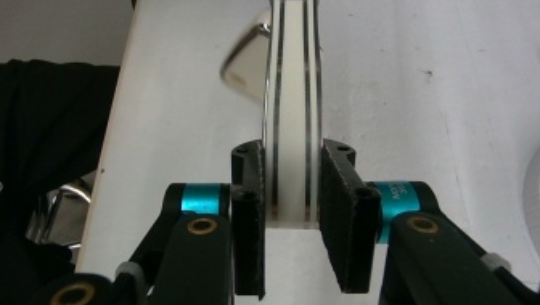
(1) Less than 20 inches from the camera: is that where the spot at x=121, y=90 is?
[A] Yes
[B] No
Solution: A
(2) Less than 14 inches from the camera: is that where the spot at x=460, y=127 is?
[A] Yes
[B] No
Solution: A
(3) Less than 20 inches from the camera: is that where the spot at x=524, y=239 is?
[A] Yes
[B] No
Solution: A
